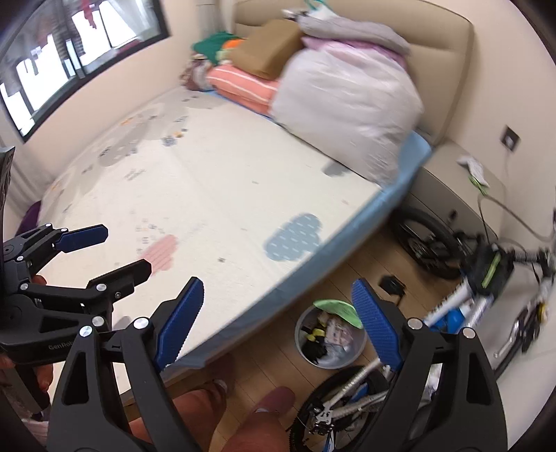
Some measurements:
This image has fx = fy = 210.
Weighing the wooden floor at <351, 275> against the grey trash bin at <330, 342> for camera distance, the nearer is the grey trash bin.
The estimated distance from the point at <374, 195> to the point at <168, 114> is 1212 mm.
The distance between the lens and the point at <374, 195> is 575 mm.
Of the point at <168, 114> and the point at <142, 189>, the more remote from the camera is the point at <168, 114>.
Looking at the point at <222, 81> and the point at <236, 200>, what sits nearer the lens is the point at <236, 200>.
